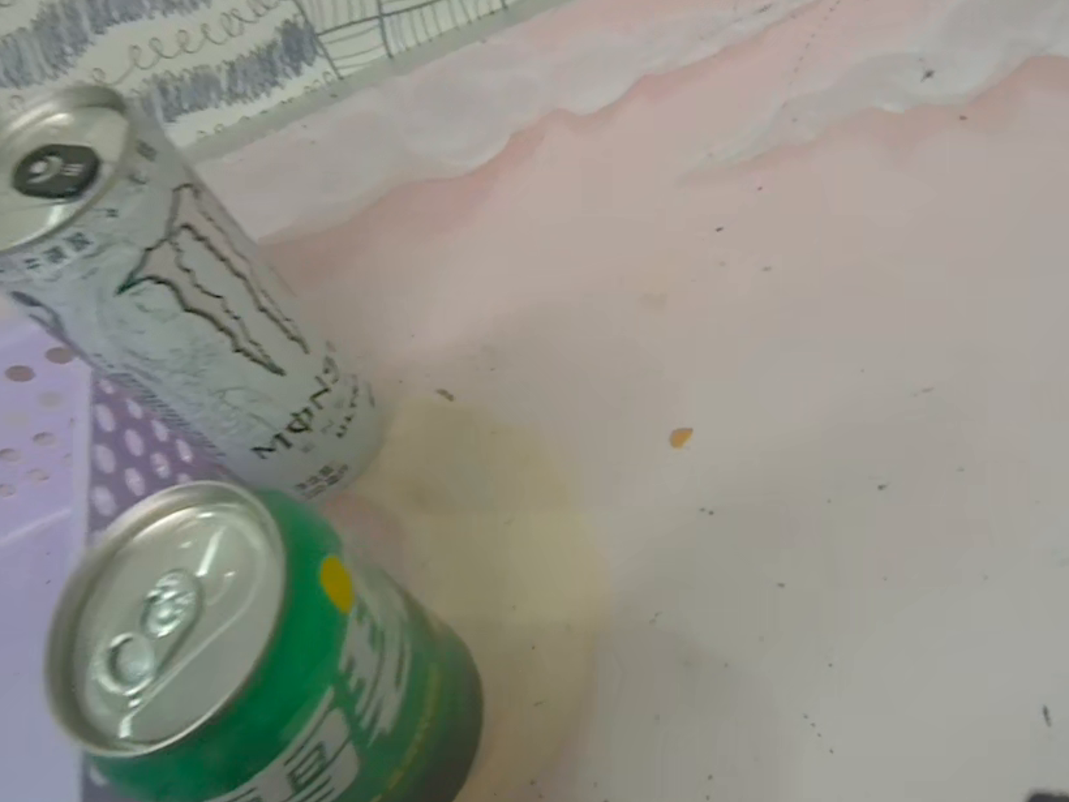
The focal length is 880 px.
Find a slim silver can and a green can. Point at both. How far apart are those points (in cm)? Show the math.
Slim silver can: at (78, 210), depth ≈ 21.2 cm
Green can: at (261, 687), depth ≈ 17.4 cm
Gap across the image ≈ 11.1 cm
Depth gap = 21.2 - 17.4 = 3.8 cm
Straight-line distance = √(gap across the image² + depth gap²) = √(11.1² + 3.8²) = 11.7 cm
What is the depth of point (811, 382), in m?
0.305
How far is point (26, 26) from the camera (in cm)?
41.8
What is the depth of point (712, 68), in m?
0.400
